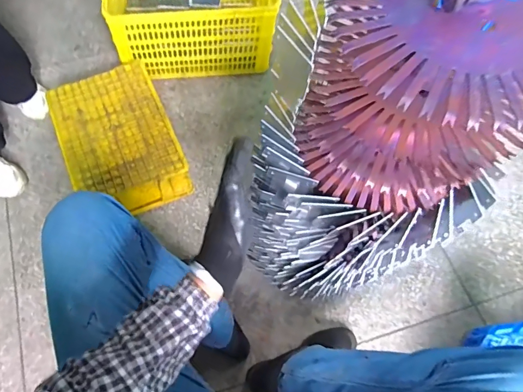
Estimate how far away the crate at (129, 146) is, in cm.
107.6
